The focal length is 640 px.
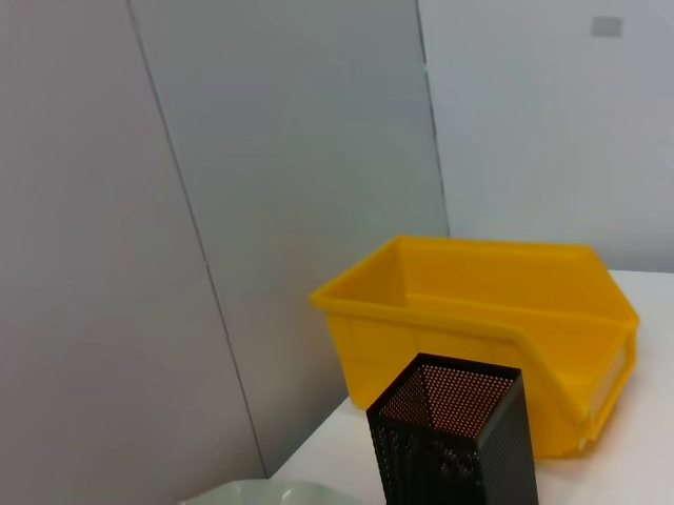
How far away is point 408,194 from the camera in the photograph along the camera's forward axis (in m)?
0.740

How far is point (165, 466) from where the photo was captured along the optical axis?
18.42 inches

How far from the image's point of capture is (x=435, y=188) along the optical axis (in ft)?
2.619

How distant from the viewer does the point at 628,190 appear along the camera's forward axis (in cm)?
72.5

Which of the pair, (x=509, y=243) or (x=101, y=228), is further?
(x=509, y=243)

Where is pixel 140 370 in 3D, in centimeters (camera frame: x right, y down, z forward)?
(-13.0, 8.0, 44.5)

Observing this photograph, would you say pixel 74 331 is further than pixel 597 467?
No

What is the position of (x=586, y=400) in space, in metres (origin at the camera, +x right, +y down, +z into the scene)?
(0.168, 0.095, 0.425)

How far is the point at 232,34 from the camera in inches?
19.74

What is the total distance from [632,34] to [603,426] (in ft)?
1.333

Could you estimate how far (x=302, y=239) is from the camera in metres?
0.583

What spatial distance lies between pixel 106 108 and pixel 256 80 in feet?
0.482

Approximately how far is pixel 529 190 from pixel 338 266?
28.4cm

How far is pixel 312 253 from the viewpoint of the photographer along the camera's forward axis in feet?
1.954

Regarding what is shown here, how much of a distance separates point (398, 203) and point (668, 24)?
32.0cm

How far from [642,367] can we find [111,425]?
42.5cm

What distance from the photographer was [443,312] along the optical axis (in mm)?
599

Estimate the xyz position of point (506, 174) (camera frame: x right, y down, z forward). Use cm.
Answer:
(21.3, -9.8, 77.6)

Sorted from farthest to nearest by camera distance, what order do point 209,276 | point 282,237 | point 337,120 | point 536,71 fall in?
point 536,71 > point 337,120 > point 282,237 > point 209,276

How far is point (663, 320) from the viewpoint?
1.984ft

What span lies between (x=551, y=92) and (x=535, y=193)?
12.0 centimetres

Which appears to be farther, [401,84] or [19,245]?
[401,84]

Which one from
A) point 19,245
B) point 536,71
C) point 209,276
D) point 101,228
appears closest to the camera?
point 19,245
